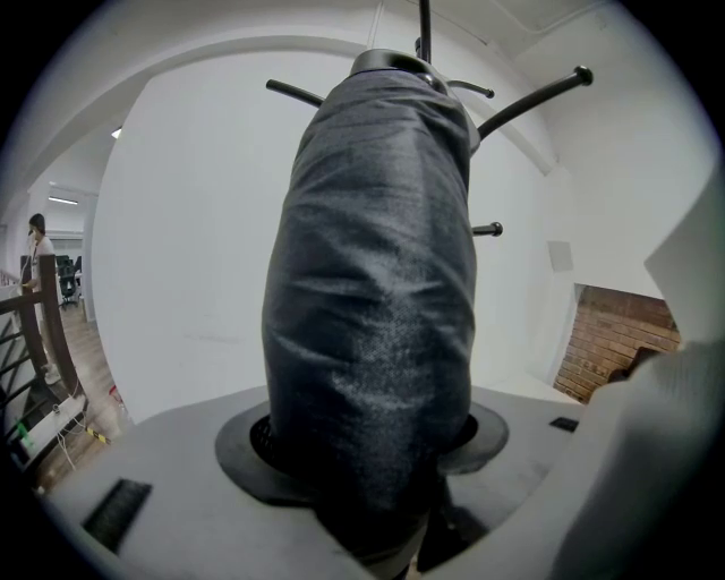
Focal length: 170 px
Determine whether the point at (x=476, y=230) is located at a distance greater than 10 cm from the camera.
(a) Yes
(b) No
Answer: (a)
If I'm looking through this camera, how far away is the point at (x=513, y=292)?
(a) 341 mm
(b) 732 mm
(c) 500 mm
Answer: (b)
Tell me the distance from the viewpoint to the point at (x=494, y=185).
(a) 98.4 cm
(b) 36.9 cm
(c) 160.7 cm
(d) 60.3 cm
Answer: (d)
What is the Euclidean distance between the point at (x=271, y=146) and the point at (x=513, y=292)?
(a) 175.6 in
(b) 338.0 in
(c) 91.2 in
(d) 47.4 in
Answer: (d)
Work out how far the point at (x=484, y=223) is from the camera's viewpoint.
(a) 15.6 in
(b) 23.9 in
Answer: (b)
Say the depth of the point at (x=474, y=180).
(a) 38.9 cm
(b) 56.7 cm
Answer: (b)
